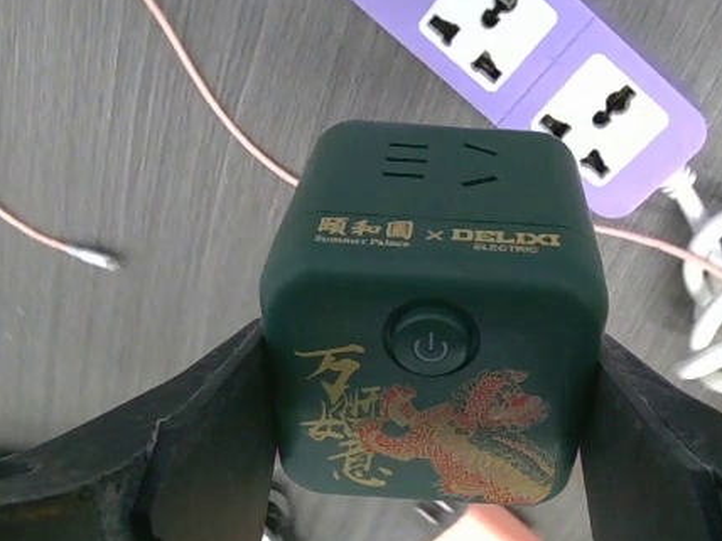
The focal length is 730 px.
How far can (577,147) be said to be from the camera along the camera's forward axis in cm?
24.0

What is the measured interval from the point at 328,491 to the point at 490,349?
46mm

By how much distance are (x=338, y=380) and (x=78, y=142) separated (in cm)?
25.8

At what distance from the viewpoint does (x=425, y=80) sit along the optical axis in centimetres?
27.7

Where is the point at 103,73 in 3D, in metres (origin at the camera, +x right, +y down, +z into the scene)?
(-0.107, -0.083, 0.319)

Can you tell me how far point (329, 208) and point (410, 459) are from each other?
1.87 inches

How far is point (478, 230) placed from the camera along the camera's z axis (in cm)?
12.2

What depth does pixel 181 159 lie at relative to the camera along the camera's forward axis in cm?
32.7

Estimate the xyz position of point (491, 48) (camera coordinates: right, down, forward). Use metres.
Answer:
(0.043, -0.073, 0.235)

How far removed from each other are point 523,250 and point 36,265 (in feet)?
1.060

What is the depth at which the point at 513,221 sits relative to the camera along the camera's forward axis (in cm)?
12.4

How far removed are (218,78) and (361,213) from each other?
19.8cm

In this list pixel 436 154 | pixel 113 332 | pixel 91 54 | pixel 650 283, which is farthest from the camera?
pixel 113 332

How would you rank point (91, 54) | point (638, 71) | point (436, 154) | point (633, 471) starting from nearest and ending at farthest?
point (633, 471)
point (436, 154)
point (638, 71)
point (91, 54)

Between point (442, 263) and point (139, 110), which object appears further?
point (139, 110)

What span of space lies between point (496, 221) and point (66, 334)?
1.073ft

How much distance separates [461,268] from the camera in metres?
0.113

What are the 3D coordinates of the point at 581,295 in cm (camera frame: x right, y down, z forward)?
(3.4, 0.4, 11.1)

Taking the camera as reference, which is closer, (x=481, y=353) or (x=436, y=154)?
(x=481, y=353)

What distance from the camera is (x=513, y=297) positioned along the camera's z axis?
111 mm

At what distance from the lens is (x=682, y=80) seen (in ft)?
0.814

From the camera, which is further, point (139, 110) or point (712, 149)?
point (139, 110)

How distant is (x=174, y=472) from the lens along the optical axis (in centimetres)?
9.2
